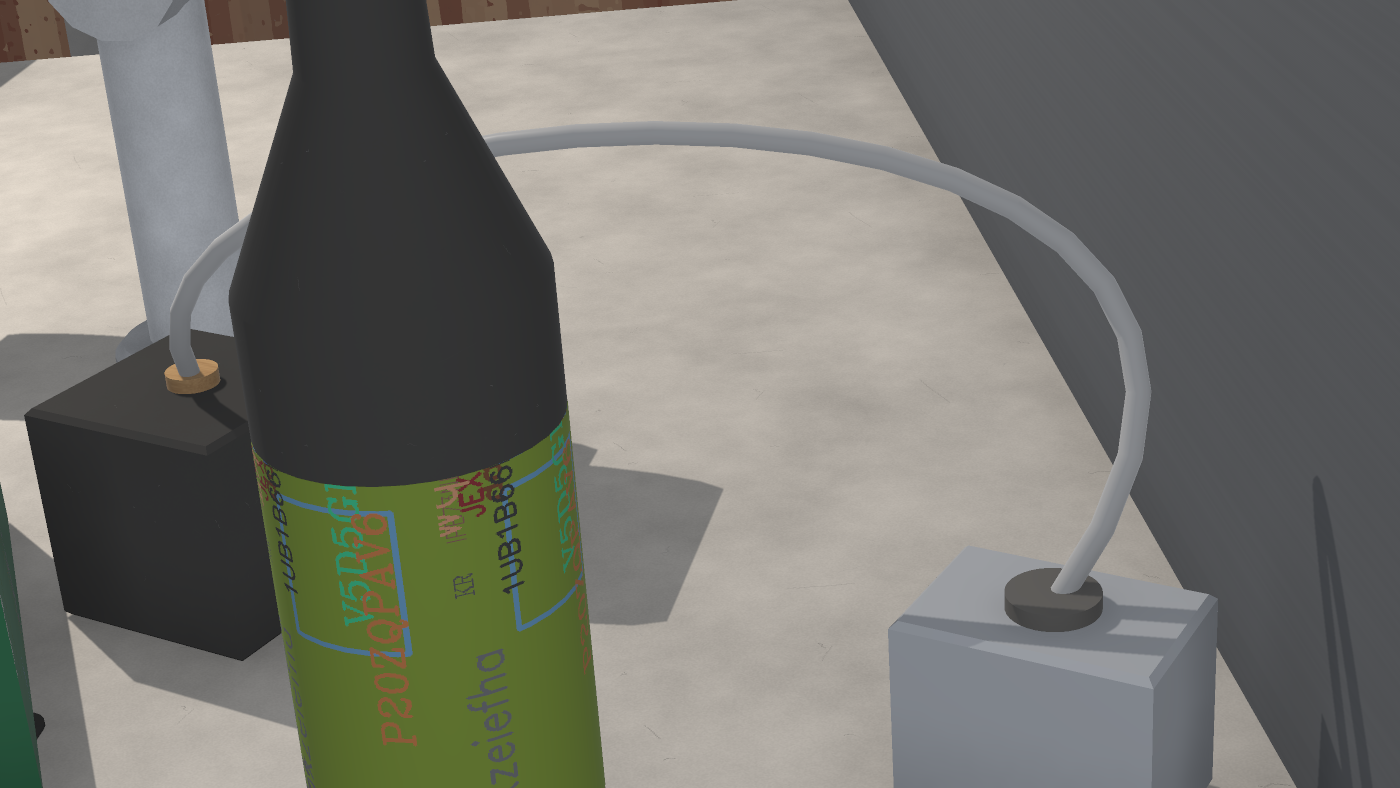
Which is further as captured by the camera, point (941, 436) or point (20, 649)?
point (941, 436)

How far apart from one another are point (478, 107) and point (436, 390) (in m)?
0.814

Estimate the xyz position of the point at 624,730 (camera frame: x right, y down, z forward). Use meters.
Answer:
(-0.023, 0.102, 0.689)

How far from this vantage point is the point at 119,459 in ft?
2.399

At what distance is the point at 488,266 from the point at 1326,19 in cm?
21.6

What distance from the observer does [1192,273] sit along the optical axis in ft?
2.292

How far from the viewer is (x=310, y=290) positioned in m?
0.499

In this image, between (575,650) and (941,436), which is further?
(941,436)

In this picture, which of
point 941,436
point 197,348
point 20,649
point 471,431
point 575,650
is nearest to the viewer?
point 471,431

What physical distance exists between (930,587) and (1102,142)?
0.235 metres

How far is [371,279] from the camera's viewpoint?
49.6 centimetres

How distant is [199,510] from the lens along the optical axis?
2.365 ft

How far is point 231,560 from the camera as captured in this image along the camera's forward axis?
0.727 m

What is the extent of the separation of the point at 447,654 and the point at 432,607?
13 mm

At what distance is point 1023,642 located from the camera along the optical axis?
601mm

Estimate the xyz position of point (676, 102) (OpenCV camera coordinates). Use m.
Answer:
(-0.013, -0.165, 1.282)

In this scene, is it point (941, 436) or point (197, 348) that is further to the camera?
point (941, 436)

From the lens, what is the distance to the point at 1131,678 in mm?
583

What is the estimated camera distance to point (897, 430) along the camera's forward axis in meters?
0.870

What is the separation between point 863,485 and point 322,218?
368mm

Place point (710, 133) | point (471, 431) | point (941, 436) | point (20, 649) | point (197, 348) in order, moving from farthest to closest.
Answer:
point (941, 436), point (197, 348), point (20, 649), point (710, 133), point (471, 431)

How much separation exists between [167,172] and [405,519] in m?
0.394

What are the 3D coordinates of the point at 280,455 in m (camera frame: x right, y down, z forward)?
(-0.096, 0.014, 0.520)
